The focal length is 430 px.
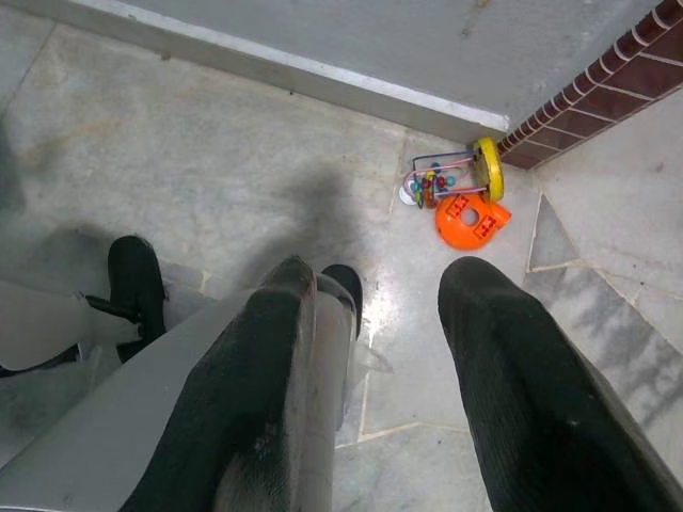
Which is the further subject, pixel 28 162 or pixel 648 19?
pixel 28 162

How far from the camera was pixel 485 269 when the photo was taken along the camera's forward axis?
9.3 cm

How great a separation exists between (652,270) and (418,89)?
431mm

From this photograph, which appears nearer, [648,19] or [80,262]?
[648,19]

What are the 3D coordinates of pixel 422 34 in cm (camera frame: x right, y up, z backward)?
(7.9, 21.2, -41.6)

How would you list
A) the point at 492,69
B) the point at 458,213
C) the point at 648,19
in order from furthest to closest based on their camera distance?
the point at 458,213 > the point at 492,69 > the point at 648,19

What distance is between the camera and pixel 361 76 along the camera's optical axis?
0.538 m

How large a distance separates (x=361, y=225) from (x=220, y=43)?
0.304m

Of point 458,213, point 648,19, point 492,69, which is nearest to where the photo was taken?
point 648,19

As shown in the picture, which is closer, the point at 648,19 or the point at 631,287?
the point at 648,19

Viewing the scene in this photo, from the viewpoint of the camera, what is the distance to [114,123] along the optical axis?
0.644 meters

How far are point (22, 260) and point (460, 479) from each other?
72.0 cm

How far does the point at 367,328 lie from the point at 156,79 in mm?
482

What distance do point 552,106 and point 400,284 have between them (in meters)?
0.300

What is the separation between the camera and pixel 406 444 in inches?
24.56

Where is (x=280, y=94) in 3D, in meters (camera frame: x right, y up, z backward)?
(-0.088, 0.233, -0.632)

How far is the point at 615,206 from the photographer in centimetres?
62.3

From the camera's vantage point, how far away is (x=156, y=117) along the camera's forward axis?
0.641m

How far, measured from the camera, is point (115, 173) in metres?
0.644

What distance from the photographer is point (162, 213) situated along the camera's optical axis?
2.104 feet

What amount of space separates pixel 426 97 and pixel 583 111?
0.186 metres

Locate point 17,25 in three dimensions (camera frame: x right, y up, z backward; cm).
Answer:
(-48.3, 34.3, -65.1)

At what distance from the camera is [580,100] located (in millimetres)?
404
